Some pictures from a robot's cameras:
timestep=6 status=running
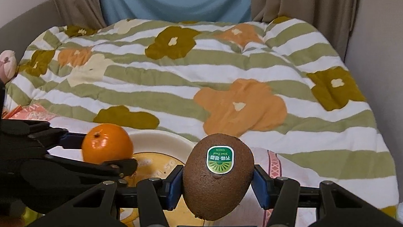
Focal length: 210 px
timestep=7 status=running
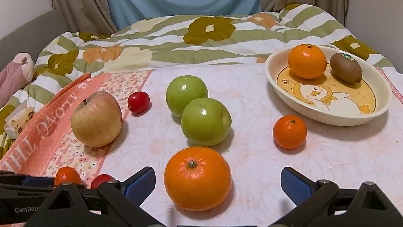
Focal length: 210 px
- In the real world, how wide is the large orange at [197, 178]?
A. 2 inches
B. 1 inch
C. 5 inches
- A
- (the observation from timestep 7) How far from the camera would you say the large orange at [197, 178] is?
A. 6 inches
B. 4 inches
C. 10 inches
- A
